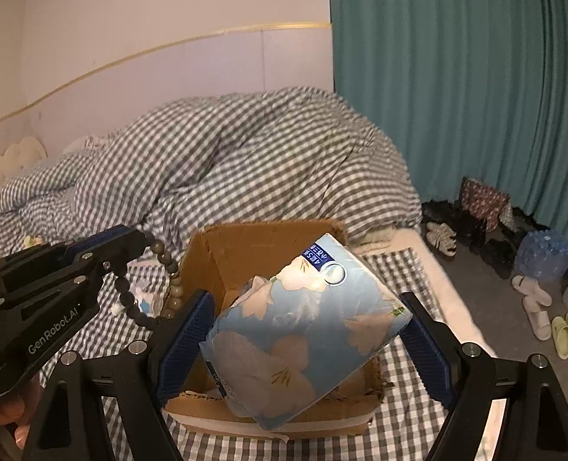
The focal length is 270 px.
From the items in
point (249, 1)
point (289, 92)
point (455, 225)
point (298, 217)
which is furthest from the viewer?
point (455, 225)

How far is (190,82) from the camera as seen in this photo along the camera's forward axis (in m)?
1.126

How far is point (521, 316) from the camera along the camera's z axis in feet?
2.812

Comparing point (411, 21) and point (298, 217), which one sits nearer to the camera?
point (298, 217)

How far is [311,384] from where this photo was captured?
0.084 meters

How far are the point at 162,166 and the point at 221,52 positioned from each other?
35.87 inches

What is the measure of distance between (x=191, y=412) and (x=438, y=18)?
172.7 centimetres

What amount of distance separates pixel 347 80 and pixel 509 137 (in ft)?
3.986

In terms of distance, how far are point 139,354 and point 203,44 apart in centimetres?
137.2

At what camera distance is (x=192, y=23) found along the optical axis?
0.954 metres

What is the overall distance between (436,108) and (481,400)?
161.7cm

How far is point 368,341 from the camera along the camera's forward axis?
0.085 m

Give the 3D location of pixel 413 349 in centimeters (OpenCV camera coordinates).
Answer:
(5.0, 4.8, 8.9)

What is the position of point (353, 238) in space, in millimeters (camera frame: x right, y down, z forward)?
(133, 16, 503)

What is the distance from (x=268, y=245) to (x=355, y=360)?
338 mm

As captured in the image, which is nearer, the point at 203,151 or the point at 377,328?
the point at 377,328

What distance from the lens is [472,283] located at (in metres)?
1.104

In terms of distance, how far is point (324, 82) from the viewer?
1135 millimetres

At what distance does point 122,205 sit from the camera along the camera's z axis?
522mm

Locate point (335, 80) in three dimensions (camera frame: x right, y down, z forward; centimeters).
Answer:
(24.6, -74.2, 115.9)

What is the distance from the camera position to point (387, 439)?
0.766 ft

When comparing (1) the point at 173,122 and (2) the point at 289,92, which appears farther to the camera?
(2) the point at 289,92

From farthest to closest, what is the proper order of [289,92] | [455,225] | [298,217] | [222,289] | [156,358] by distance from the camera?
[455,225], [289,92], [298,217], [222,289], [156,358]
